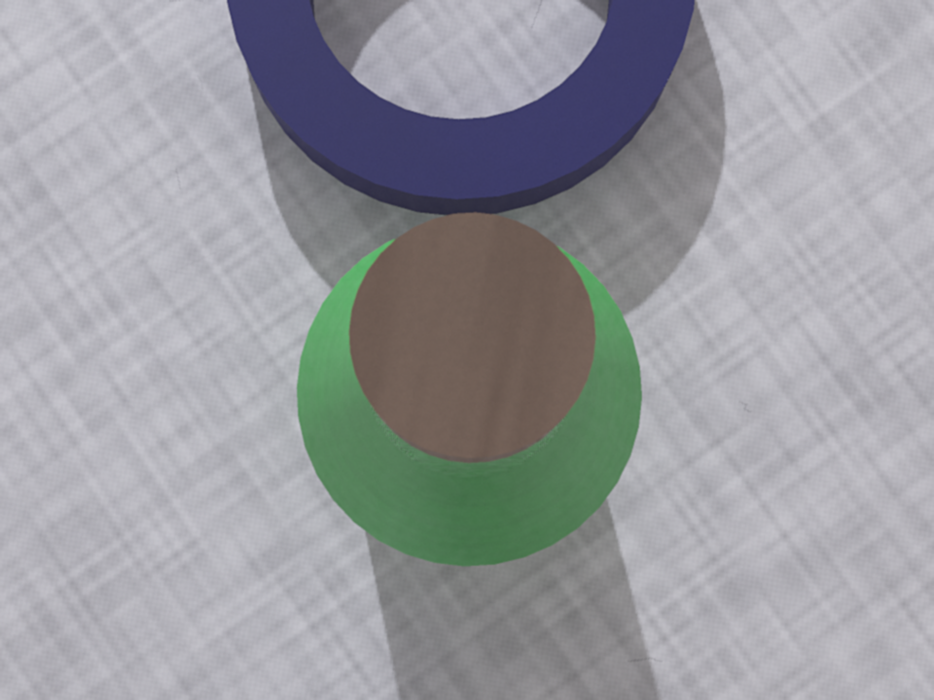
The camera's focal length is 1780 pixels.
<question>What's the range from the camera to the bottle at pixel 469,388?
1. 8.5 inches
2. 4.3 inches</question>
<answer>1</answer>
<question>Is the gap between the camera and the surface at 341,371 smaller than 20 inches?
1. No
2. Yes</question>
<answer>2</answer>
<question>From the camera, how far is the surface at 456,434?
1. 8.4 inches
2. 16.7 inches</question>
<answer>1</answer>
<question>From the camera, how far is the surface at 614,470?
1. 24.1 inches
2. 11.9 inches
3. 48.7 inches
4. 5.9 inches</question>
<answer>2</answer>
